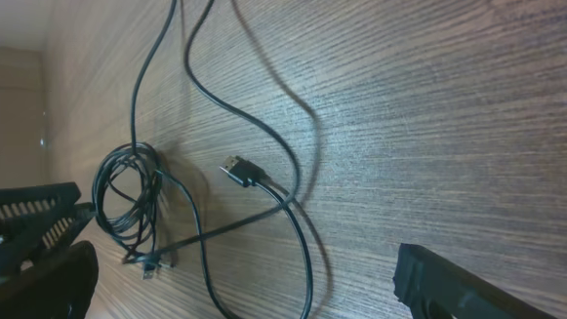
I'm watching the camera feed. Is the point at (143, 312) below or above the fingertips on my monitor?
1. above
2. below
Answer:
2
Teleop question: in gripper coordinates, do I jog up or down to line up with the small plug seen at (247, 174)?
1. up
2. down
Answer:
2
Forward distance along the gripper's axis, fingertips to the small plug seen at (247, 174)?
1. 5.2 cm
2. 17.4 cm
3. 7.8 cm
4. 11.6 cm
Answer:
4
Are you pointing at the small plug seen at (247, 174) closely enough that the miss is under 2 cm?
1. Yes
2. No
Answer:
2
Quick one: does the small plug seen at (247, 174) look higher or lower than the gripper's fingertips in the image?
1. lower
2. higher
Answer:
2
